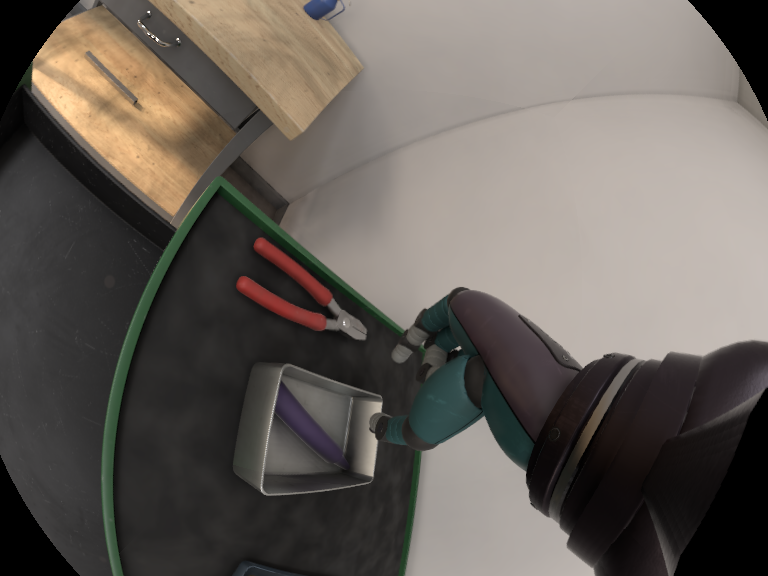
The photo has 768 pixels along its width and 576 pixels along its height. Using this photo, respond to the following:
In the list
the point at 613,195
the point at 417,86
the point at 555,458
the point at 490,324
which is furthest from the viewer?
the point at 417,86

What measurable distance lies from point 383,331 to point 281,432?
218mm

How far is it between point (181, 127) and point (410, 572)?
153.4cm

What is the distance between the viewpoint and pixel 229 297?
0.578ft

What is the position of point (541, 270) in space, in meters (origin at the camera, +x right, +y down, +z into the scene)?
(0.322, -0.036, 0.446)

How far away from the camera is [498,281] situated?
0.490 meters

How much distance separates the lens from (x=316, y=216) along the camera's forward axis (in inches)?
42.23

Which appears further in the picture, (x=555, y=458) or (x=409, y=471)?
(x=409, y=471)

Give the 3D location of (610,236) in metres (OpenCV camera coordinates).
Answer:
(0.488, -0.111, 0.381)

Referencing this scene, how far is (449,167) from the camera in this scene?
76.5 cm

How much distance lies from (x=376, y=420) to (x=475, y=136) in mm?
980

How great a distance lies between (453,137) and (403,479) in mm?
1084

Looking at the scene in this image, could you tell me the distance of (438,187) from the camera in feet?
2.426

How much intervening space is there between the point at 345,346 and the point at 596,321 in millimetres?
432

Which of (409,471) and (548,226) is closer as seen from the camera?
(409,471)

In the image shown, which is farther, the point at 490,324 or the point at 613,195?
the point at 613,195

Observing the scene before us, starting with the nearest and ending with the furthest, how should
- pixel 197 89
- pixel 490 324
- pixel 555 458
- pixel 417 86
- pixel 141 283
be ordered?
pixel 555 458, pixel 490 324, pixel 141 283, pixel 197 89, pixel 417 86

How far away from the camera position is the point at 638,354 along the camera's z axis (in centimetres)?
26.5

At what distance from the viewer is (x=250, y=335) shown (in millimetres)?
187

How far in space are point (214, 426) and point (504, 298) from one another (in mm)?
498

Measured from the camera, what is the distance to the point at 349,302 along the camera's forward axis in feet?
1.035

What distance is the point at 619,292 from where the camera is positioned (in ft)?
1.084

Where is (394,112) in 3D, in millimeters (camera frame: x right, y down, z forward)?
(43, -725, 868)
